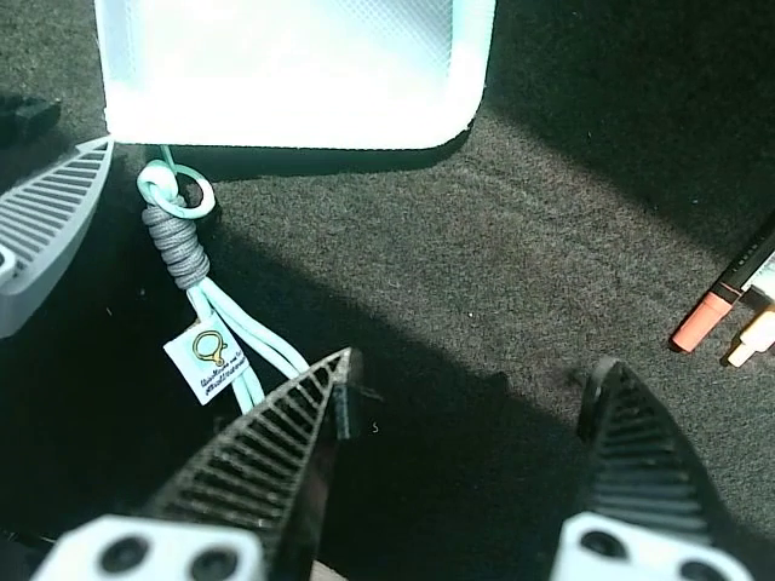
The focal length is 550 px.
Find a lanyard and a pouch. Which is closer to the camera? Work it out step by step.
Lanyard: at (237, 358), depth ≈ 23.8 cm
Pouch: at (291, 61), depth ≈ 19.9 cm
Compare the depths: 19.9 < 23.8
Answer: pouch
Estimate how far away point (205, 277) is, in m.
0.227
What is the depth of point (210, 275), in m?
0.227
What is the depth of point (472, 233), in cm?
22.1
